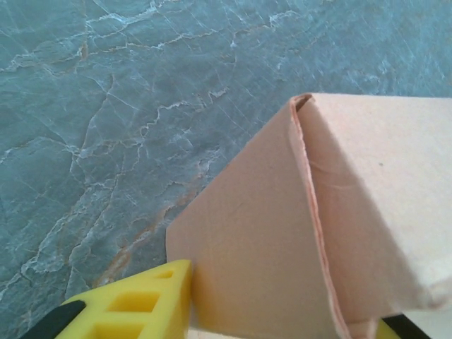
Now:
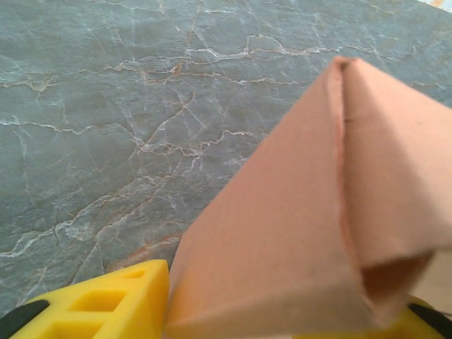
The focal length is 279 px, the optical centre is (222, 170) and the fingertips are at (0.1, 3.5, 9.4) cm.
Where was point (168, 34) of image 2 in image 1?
[56, 5]
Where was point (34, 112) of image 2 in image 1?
out of view
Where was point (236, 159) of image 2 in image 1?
[179, 134]
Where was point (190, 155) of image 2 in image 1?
[132, 145]
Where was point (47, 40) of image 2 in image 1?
out of view
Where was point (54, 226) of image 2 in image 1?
[18, 269]
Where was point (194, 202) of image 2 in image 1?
[153, 191]
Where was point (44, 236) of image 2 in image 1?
[12, 283]
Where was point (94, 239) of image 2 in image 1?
[68, 264]
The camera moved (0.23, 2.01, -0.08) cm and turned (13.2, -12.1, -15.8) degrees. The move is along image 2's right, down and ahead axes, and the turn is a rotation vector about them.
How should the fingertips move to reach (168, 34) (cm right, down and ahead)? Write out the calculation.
Same point in image 1: (56, 5)
Lens distortion: small
Corrected for the turn = (56, 5) rotated by (-13.2, 12.1, 15.8) degrees = (173, 67)
Disparity in y = 67 - 34 = 33 px
Pixels from centre = 67 - 170 = -103 px
Depth = (focal length * move down - pixels from centre * move ahead) / disparity = (279 * 2.01 - (-103) * (-0.08)) / 33 = (560.79 - 8.24) / 33 = 552.55 / 33 = 16.7 cm
Right of the camera = (x - centre x) * depth / focal length = (168 - 222) * 16.7 / 279 = -3.2 cm
Down from the camera = (y - centre y) * depth / focal length = (34 - 170) * 16.7 / 279 = -8.1 cm
Offset = (right, down, depth) - fingertips = (-3.2, -8.1, 16.7) - (0.1, 3.5, 9.4) = (-3.3, -11.6, 7.3) cm
Between the fingers? no
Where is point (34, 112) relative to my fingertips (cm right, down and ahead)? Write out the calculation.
Same point in image 1: out of view, so can't triangulate
Depth by eye: about 12.3 cm
Right of the camera = (x - centre x) * depth / focal length = (34 - 222) * 12.3 / 279 = -8.3 cm
Down from the camera = (y - centre y) * depth / focal length = (112 - 170) * 12.3 / 279 = -2.6 cm
Offset = (right, down, depth) - fingertips = (-8.3, -2.6, 12.3) - (0.1, 3.5, 9.4) = (-8.4, -6.1, 2.9) cm
Between the fingers? no
